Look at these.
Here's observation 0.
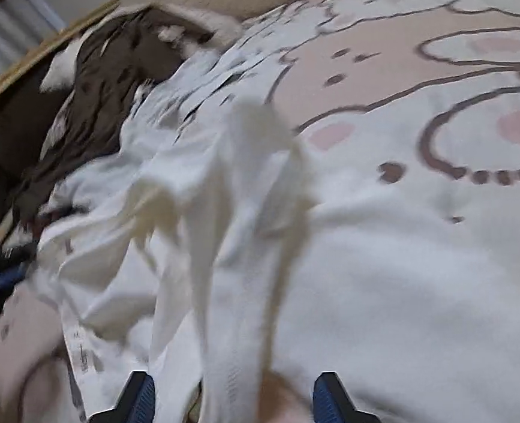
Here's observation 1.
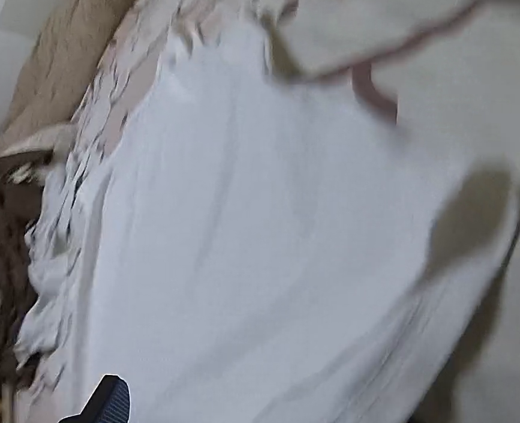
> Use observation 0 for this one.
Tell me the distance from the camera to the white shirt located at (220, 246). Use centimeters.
18
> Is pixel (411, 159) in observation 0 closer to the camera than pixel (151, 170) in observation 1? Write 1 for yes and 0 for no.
1
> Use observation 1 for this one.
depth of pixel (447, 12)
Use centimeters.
13
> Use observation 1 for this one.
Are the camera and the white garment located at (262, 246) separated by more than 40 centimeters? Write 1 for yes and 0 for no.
0
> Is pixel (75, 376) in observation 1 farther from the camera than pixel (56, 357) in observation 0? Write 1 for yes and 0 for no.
1
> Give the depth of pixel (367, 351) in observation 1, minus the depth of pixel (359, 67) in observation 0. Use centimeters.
-28
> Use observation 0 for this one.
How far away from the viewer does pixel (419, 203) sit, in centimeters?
20
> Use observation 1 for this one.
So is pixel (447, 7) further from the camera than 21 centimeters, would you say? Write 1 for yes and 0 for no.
0
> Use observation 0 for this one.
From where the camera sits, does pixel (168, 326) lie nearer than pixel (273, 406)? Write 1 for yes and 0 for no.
0
